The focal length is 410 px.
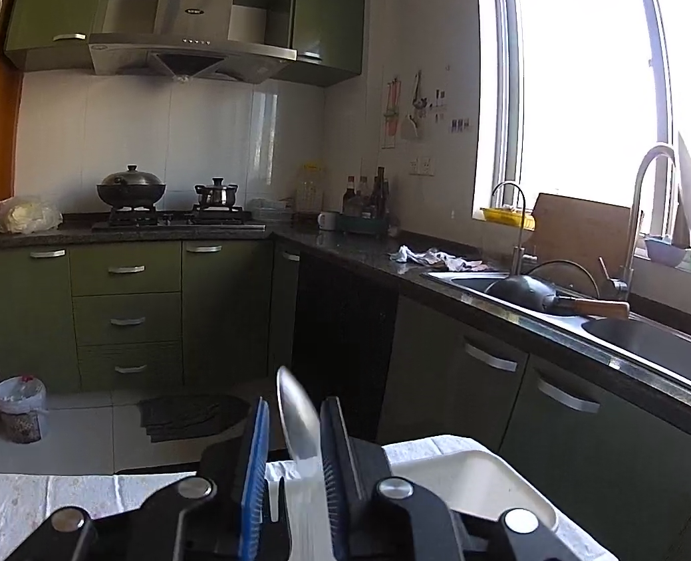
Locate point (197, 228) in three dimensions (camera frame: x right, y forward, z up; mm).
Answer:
(-614, 1627, 223)

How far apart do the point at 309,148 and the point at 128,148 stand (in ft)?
3.47

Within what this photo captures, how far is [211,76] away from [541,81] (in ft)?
5.37

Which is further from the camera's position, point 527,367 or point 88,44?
point 88,44

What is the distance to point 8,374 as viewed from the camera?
1.30m

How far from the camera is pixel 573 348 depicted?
595 mm

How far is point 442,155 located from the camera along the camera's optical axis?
1.66m

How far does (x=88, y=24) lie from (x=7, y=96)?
55.8 cm

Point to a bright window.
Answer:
(655, 95)

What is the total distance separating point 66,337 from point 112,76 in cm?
137.1

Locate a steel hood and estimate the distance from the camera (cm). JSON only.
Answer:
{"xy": [193, 55], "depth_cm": 159.8}

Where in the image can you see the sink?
(655, 351)

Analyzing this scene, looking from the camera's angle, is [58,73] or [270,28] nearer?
[58,73]

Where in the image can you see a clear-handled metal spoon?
(299,427)

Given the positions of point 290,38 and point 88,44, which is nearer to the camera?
point 88,44

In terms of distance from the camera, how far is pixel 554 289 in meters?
0.95

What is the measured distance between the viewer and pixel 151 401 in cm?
168.6

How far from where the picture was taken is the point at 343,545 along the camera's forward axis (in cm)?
6.5

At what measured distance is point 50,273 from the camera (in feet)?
4.36

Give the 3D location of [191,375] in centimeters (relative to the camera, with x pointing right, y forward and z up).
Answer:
(-70.8, 176.1, -43.9)

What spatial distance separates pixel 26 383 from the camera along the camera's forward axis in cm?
129.0
